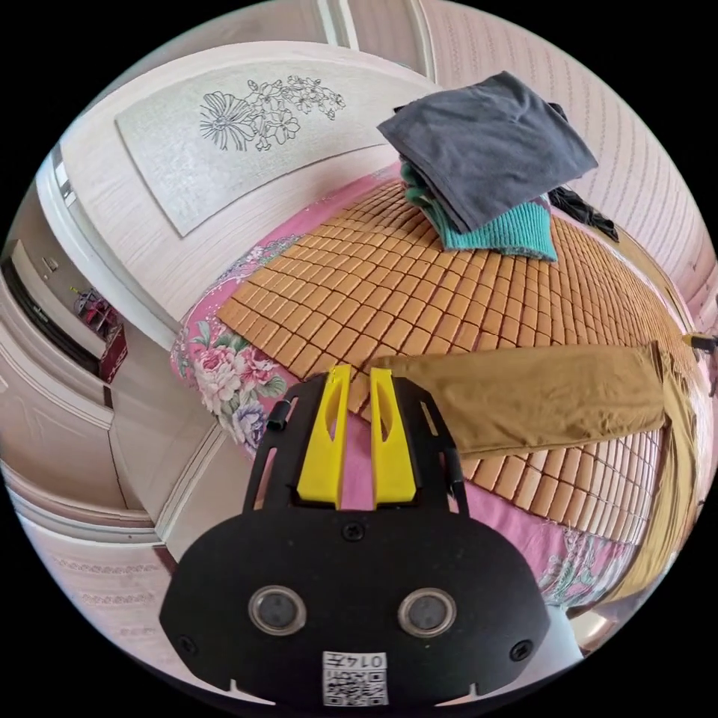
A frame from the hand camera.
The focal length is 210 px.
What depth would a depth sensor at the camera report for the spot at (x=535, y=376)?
21.4 centimeters.

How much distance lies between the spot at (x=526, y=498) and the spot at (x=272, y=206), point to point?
72.9 centimeters.

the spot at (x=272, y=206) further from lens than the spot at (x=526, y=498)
Yep.

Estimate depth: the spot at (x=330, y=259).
35.0 centimeters.

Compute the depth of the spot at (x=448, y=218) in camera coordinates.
29.7 centimeters.

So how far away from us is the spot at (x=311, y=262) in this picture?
35.6 centimeters.

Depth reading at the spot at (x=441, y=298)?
28.6 centimeters.

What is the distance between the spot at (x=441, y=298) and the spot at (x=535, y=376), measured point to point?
17.0 centimeters.

